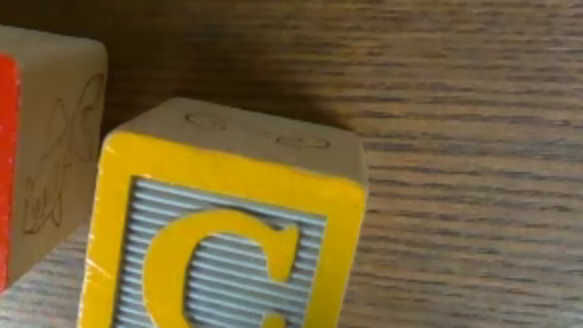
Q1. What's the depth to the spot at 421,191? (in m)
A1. 0.10 m.

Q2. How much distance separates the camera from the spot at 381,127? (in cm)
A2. 10 cm.

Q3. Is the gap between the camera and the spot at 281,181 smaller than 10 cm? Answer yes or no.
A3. Yes.

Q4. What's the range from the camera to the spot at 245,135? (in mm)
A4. 82 mm.

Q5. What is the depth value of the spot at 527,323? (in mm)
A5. 103 mm.

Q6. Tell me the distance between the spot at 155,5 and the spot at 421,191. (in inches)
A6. 2 in.

